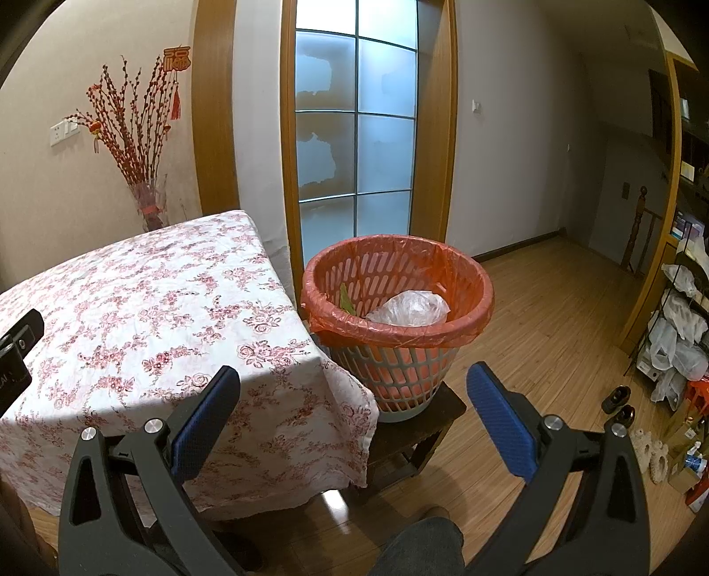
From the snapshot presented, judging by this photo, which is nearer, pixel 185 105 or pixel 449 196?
pixel 185 105

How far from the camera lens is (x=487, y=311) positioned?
321 millimetres

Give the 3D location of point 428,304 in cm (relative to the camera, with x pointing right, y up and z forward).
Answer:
(12.4, -2.6, 44.7)

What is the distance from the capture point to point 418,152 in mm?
1610

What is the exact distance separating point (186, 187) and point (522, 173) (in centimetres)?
245.6

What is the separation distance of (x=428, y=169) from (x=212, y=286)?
1.61 metres

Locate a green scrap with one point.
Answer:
(346, 298)

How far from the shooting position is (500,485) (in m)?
0.67

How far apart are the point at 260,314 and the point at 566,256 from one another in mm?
3276

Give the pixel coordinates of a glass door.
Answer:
[355, 133]

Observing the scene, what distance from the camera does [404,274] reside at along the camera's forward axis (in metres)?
0.54

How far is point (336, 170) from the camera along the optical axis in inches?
58.57

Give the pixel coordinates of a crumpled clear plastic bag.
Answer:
[410,308]

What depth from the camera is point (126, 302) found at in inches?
11.97

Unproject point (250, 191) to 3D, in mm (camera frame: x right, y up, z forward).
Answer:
(-429, 404, 1032)

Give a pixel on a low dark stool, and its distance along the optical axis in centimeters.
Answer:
(426, 425), 47.5 centimeters

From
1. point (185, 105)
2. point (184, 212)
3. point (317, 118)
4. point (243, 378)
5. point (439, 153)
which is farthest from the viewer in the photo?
point (439, 153)

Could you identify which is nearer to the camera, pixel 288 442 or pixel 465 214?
pixel 288 442

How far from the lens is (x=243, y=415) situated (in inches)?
9.16

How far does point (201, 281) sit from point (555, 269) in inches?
108.76

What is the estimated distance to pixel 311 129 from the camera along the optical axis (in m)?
1.29
